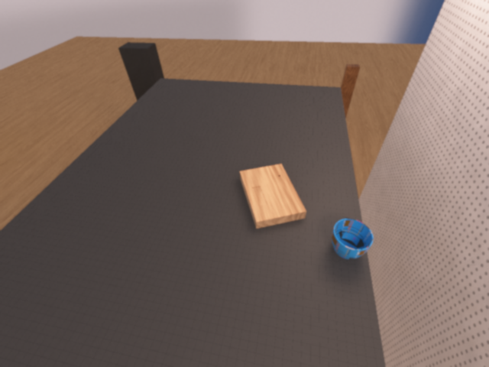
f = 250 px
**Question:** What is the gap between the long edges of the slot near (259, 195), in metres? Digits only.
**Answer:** 0.022

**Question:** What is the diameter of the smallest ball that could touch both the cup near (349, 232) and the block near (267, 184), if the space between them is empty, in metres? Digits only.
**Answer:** 0.079

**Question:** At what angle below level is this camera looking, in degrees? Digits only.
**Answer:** 45

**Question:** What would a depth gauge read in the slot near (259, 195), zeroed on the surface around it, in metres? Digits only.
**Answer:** 0.003

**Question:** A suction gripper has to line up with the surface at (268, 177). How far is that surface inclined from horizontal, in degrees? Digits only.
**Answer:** 0

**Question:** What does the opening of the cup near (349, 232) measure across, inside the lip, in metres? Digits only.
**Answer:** 0.074

